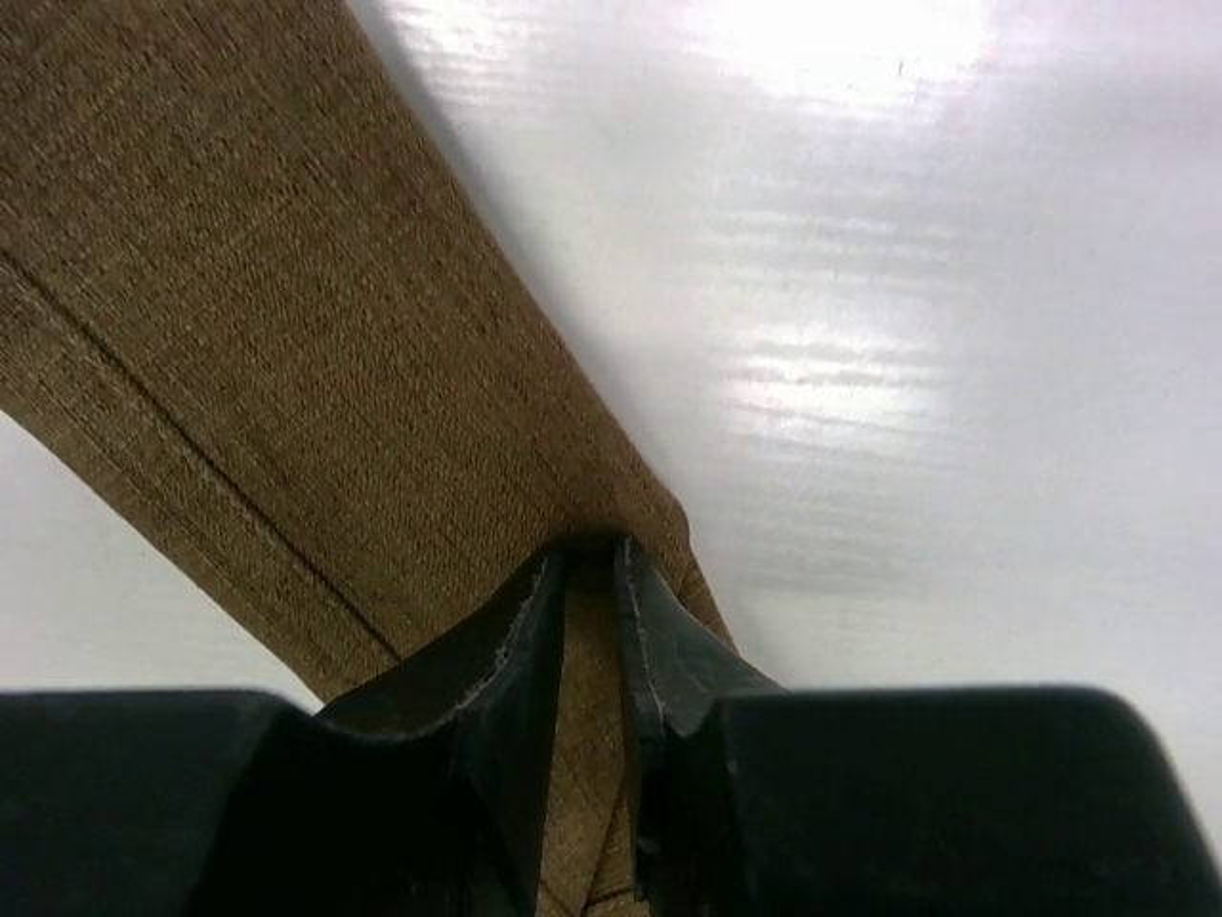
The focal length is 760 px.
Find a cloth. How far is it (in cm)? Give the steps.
Pixel: (273, 335)
Opposite edges: (98, 491), (485, 232)
Apparent size = √((485 − 98)² + (491 − 232)²) = 466 px
Actual size ≈ 9.0 cm
Distance = focal length × actual size / apparent size = 760 × 9.0 / 466 = 14.7 cm
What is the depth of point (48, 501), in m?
0.163
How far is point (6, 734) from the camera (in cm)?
3.3
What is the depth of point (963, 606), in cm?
17.4
